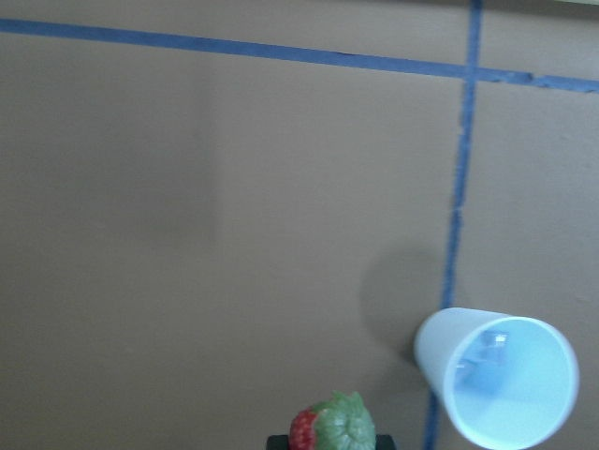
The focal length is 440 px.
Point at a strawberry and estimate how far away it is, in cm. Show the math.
Location: (335, 427)
Endpoints: (292, 421), (372, 421)
Apparent size = 372 − 292 = 80 px
Real size ≈ 2.9 cm
Depth = focal length × real size ÷ apparent size = 440 × 2.9 ÷ 80 = 15.9 cm
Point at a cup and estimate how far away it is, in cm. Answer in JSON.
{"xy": [496, 379], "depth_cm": 30.6}
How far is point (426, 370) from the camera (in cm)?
29.4
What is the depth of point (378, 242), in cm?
32.4
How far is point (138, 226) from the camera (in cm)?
31.1
